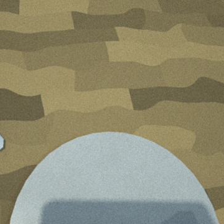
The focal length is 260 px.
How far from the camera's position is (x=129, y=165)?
122 millimetres

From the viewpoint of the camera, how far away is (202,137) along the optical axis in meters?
0.142

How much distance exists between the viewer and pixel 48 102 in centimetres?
13.2

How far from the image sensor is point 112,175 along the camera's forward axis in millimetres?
118

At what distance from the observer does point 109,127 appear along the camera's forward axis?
0.437 feet

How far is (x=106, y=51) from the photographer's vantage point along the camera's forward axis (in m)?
0.157

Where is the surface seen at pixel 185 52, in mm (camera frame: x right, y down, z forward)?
(47, -38, 170)

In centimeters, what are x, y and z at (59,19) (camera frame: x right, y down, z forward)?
(-3.4, -5.9, 16.2)

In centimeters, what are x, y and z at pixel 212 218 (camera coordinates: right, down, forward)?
(4.4, 4.8, 11.9)

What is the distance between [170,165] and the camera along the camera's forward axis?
126 millimetres

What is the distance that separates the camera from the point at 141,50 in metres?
0.163

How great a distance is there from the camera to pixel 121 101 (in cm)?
14.2
